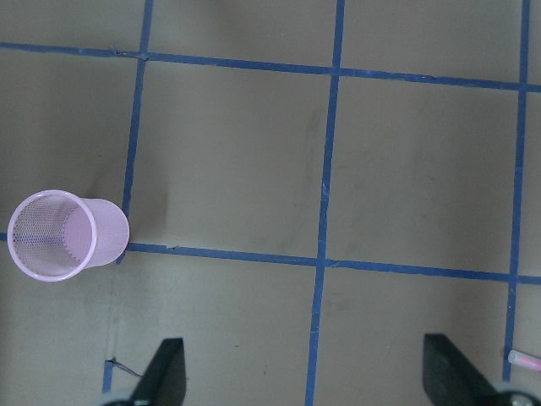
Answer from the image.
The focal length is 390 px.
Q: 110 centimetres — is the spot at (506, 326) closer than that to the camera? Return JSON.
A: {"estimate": true}
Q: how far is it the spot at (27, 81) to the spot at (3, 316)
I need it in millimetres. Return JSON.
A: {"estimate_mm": 294}
